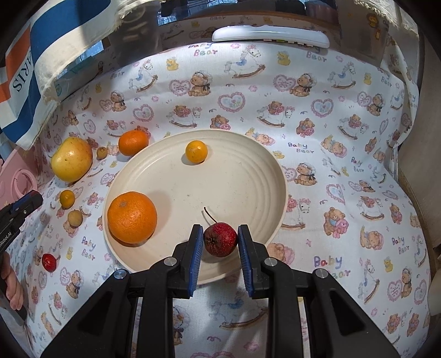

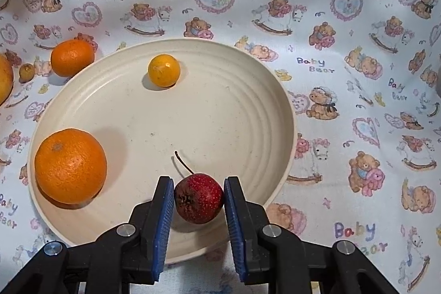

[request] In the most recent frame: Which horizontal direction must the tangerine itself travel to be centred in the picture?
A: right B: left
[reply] A
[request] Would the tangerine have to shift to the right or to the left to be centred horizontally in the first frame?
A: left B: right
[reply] B
